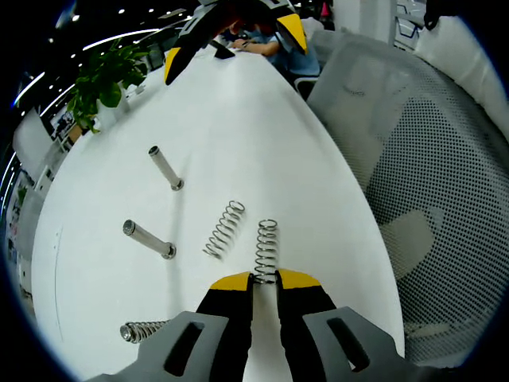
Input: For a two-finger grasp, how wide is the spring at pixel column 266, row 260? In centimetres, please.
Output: 1.6 cm
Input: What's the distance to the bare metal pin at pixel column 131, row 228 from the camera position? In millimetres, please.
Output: 91 mm
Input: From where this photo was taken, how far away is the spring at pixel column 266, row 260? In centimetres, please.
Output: 13.0 cm
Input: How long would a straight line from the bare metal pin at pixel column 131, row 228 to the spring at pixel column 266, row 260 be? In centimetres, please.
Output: 10.7 cm
